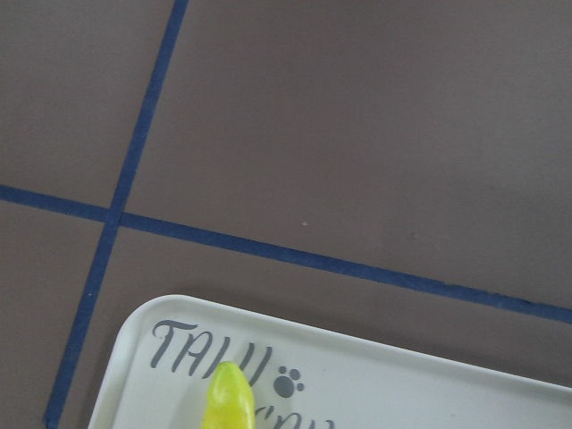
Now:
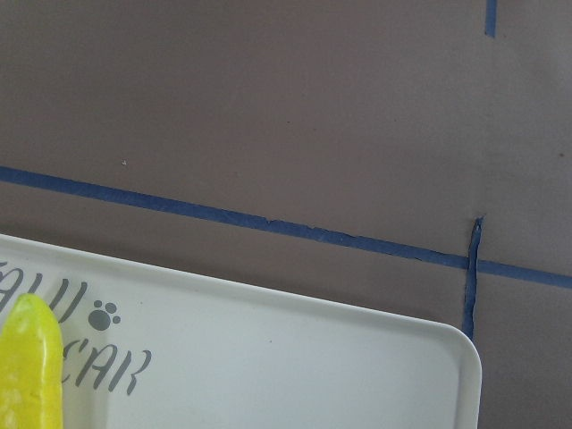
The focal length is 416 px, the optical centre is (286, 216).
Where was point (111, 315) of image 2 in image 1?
[295, 382]
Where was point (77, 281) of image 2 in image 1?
[262, 346]
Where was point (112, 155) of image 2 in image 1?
[291, 215]
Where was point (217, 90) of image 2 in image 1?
[390, 148]
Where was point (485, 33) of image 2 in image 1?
out of view
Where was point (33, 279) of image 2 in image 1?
[222, 342]
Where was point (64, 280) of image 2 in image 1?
[251, 344]
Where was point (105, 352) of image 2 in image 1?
[290, 420]
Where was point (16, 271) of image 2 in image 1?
[206, 334]
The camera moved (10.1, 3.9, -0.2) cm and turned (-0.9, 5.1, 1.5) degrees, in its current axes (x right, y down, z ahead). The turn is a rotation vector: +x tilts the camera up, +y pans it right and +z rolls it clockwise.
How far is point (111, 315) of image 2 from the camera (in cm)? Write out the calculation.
In image 1: (295, 382)
Lens distortion: small
Without the rotation = (295, 382) rotated by (0.9, -5.1, -1.5) degrees = (262, 375)
Disparity in x = 262 - 111 = 151 px
Pixels from centre = 262 - 286 = -24 px
Depth = (focal length * move right - pixels from centre * move ahead) / disparity = (416 * 10.1 - (-24) * (-0.2)) / 151 = (4201.6 - 4.8) / 151 = 4196.8 / 151 = 27.8 cm
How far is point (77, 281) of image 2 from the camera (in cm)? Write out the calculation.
In image 1: (262, 346)
Lens distortion: small
Without the rotation = (262, 346) rotated by (0.9, -5.1, -1.5) degrees = (228, 341)
Disparity in x = 228 - 77 = 151 px
Pixels from centre = 228 - 286 = -58 px
Depth = (focal length * move right - pixels from centre * move ahead) / disparity = (416 * 10.1 - (-58) * (-0.2)) / 151 = (4201.6 - 11.6) / 151 = 4190 / 151 = 27.7 cm
